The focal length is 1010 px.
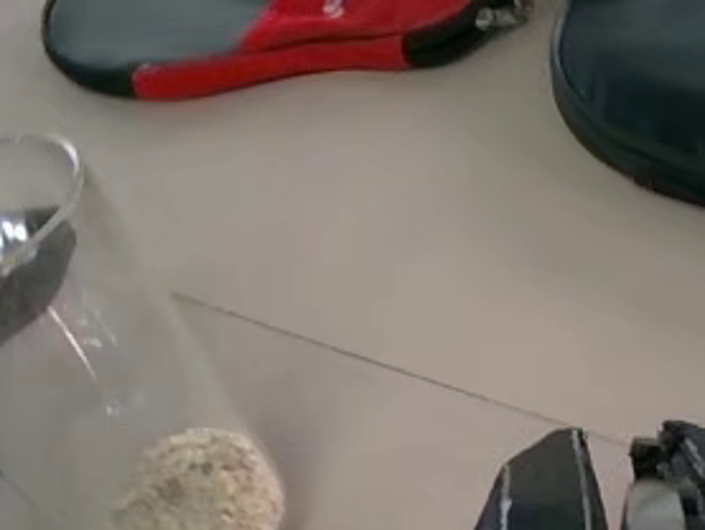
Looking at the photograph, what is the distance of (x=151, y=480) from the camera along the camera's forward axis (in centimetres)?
29.2

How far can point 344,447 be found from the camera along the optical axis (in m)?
0.34

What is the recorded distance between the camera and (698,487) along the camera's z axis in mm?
76

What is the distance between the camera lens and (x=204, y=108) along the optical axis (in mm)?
531

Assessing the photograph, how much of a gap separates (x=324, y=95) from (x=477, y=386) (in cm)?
21.2

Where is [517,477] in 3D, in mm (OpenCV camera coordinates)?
(13, 17, 80)

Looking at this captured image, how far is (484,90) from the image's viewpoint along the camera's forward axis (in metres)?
0.47

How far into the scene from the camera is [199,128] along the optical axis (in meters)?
0.52

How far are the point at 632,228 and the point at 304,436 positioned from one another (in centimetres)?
14.6

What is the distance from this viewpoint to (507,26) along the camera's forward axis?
0.50 m

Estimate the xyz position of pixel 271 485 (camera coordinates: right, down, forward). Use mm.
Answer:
(-26, 71, 322)

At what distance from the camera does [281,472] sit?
341 mm

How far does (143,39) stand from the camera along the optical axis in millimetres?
561

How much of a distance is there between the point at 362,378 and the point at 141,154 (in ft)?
0.69

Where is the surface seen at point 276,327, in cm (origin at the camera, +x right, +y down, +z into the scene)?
(-2.8, 2.5, 39.6)

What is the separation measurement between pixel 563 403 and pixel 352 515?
7.8 centimetres
